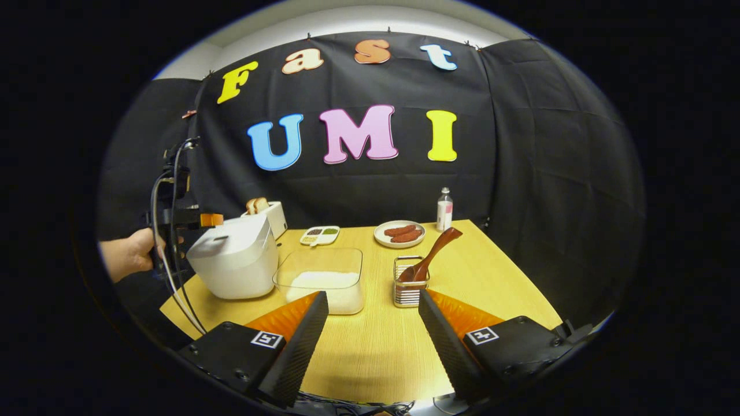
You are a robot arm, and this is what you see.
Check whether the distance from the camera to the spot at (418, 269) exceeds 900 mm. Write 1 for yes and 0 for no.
0
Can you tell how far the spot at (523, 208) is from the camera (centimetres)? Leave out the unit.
72.7
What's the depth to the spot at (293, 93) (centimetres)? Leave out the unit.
69.3
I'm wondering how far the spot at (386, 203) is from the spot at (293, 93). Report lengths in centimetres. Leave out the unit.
81.8
